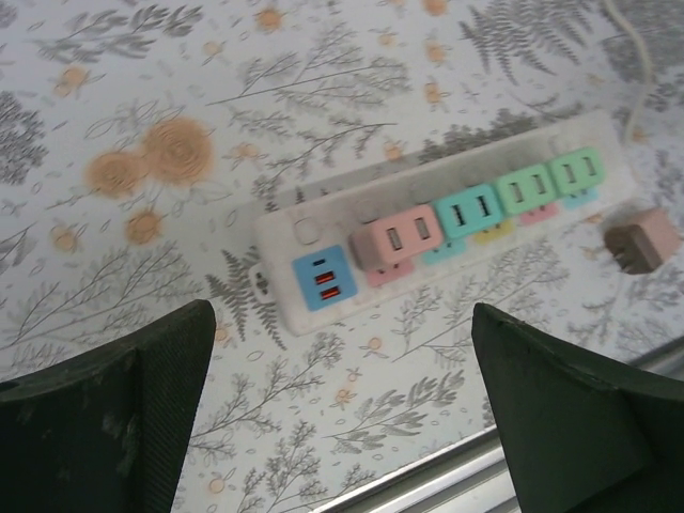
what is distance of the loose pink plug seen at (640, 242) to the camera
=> About 33.5 centimetres from the camera.
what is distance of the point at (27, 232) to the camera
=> About 25.1 centimetres from the camera.
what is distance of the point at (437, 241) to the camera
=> About 23.4 centimetres from the camera.
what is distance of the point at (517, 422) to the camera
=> About 10.8 centimetres from the camera.
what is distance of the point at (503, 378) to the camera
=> About 11.7 centimetres from the camera.
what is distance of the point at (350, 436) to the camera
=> About 28.6 centimetres from the camera.
